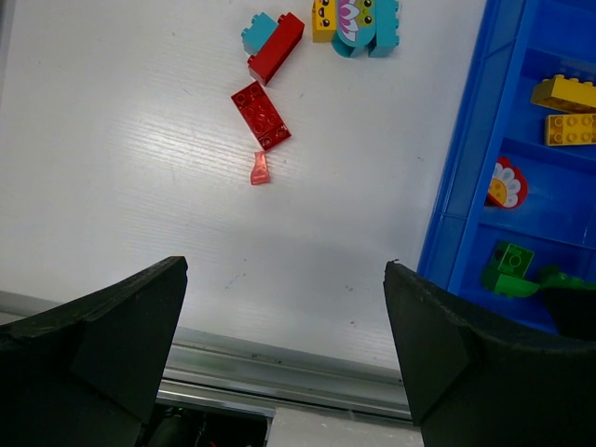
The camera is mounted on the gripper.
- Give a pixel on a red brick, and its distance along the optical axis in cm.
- (277,47), 34.1 centimetres
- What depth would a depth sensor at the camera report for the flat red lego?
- ~35.8 centimetres
